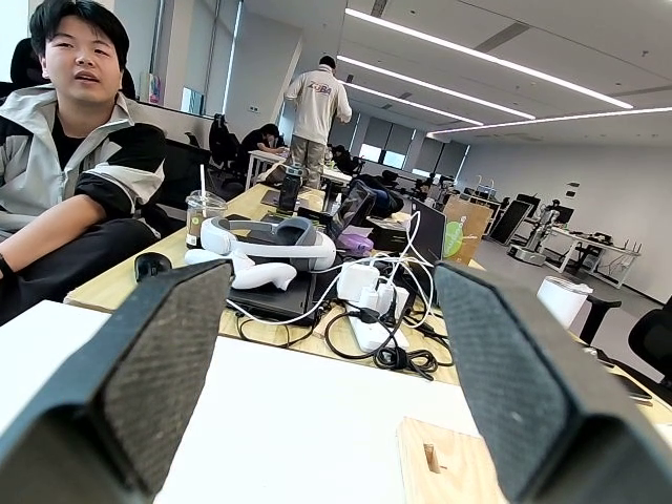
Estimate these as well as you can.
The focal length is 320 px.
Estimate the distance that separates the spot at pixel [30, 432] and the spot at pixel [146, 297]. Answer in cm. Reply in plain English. Close to 2.8 centimetres.
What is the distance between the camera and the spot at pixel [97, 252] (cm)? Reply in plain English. 68.5 centimetres from the camera.
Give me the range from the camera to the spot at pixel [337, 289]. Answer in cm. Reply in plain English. About 67.8 centimetres from the camera.
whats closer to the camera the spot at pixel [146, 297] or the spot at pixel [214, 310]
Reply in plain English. the spot at pixel [146, 297]
